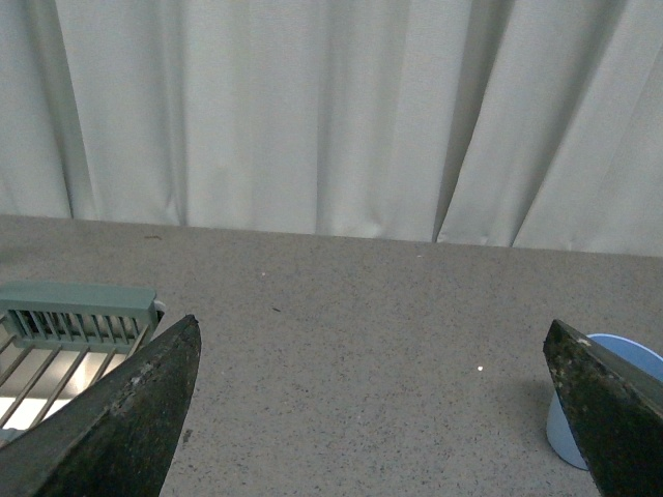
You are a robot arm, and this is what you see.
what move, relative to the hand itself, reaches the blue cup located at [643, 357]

right: 252 millimeters, down: 180 millimeters, forward: 175 millimeters

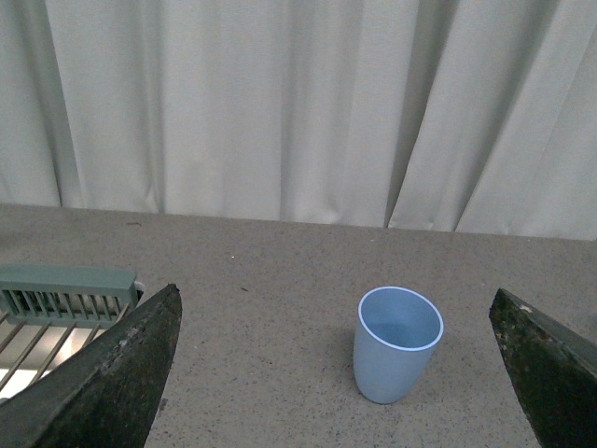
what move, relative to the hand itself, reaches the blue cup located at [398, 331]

right: 97 millimeters, down: 226 millimeters, forward: 210 millimeters

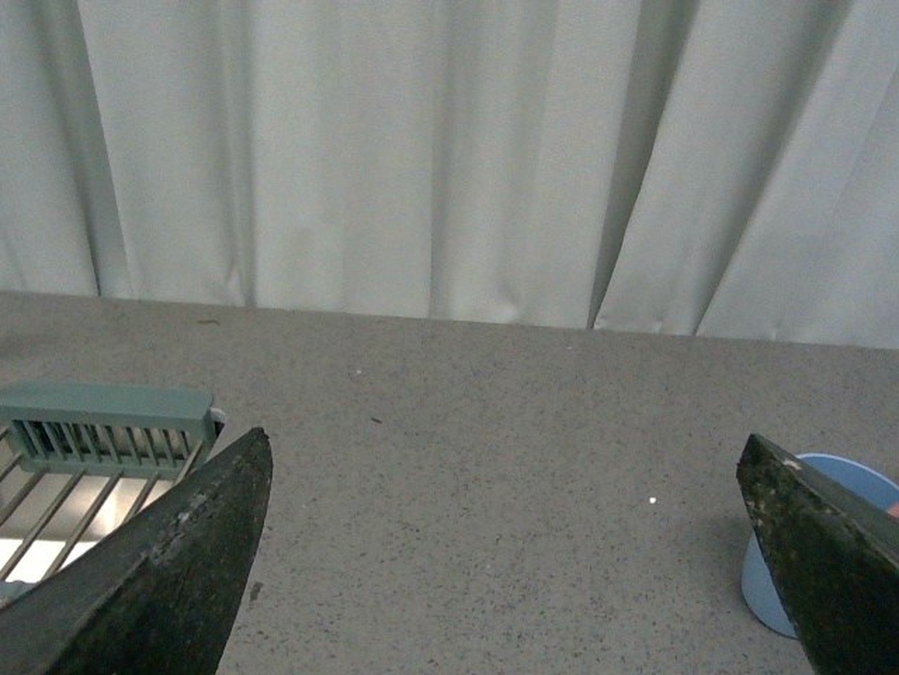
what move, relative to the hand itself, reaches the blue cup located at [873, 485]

right: 253 millimeters, down: 181 millimeters, forward: 175 millimeters

